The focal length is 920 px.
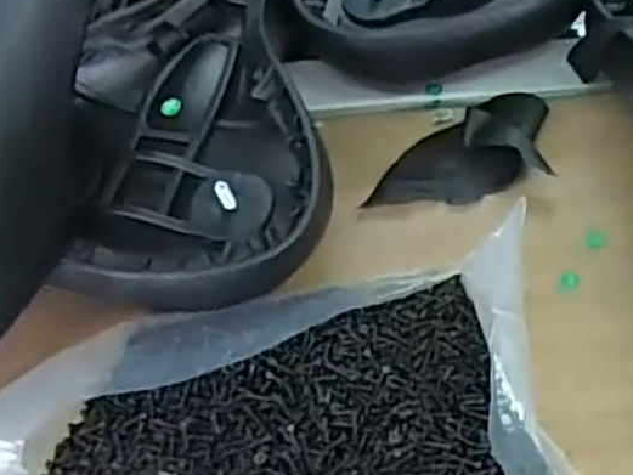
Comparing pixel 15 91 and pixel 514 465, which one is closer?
pixel 514 465

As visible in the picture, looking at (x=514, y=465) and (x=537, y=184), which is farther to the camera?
(x=537, y=184)

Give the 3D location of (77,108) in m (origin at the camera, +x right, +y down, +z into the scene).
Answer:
(-0.115, -0.064, 0.482)

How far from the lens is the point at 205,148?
0.479 metres

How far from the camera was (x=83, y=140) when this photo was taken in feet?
1.580

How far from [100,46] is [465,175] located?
0.654 ft

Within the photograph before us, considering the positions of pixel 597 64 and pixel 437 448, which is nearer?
pixel 437 448

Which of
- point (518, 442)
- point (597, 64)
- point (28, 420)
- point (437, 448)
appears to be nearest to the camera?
point (518, 442)

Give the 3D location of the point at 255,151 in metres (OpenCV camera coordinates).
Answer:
(-0.029, -0.043, 0.470)

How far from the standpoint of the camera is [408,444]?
40.7cm

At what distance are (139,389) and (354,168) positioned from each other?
0.165 meters

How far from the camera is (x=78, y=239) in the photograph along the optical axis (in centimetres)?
46.1

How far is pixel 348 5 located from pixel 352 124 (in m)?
0.066

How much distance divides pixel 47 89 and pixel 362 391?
207 mm

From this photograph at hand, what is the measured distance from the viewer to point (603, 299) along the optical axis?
1.481 feet

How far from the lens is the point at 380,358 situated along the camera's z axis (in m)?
0.431

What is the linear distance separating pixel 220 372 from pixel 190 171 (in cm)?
10.1

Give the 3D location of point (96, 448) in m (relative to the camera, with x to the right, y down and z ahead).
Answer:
(-0.100, 0.099, 0.452)

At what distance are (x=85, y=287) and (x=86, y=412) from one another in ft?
0.216

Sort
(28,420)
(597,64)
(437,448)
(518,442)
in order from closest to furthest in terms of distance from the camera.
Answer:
(518,442) → (437,448) → (28,420) → (597,64)

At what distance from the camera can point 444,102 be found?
52.8cm

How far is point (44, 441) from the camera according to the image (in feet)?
1.471

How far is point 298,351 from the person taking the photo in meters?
0.442
